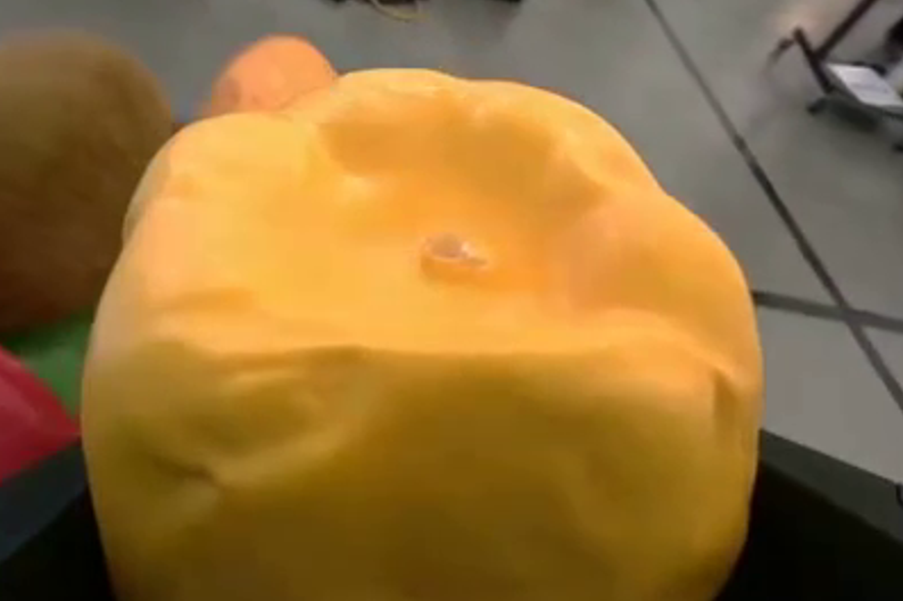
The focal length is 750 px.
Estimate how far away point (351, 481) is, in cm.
6.5
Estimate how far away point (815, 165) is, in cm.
301.0
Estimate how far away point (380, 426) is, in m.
0.065
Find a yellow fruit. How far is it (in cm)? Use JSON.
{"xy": [424, 392], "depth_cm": 6.6}
